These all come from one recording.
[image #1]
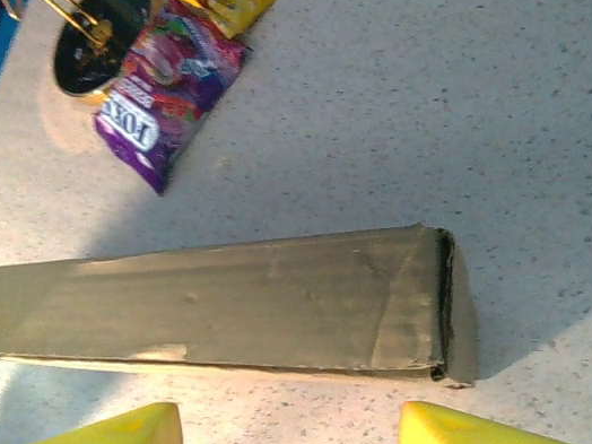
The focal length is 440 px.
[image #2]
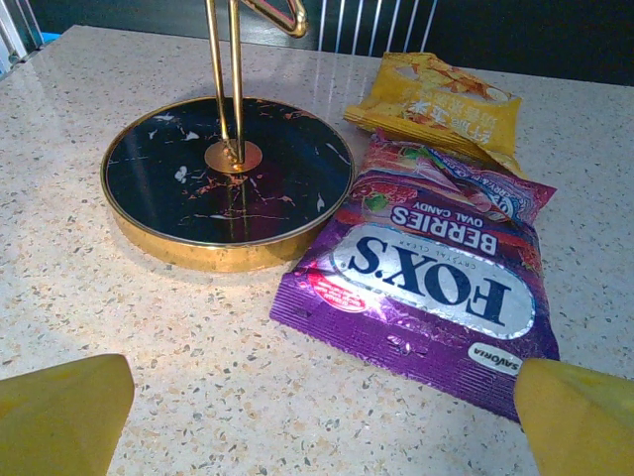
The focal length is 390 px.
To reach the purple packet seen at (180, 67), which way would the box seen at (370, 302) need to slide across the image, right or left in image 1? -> left
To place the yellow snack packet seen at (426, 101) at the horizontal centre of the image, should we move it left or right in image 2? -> left
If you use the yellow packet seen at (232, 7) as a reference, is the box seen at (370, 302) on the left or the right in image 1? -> right
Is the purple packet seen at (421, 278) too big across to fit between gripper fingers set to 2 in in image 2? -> yes
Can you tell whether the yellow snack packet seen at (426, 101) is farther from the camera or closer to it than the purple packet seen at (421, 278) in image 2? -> farther
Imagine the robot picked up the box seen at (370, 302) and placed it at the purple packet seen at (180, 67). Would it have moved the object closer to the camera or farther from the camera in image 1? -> farther
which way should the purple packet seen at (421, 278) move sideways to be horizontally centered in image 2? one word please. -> left
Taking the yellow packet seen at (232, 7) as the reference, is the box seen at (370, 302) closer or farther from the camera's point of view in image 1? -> closer
